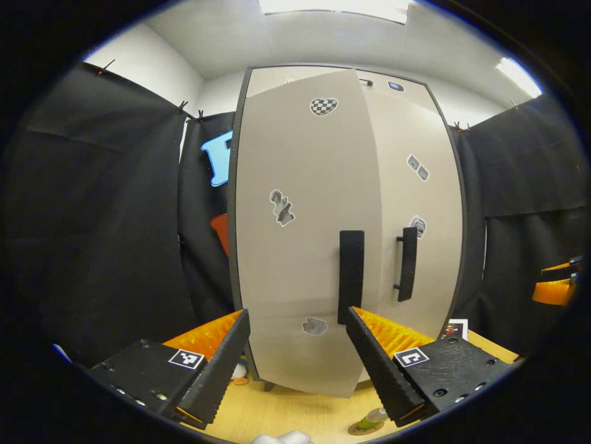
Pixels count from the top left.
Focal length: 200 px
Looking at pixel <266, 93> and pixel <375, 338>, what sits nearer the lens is pixel <375, 338>.
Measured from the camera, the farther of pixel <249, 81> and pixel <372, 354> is pixel <249, 81>.
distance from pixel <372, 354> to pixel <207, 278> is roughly 104.5 cm
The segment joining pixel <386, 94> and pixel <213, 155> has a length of 86.6 cm.
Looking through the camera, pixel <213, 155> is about 92.8 cm away.
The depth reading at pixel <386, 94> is 34.8 cm.
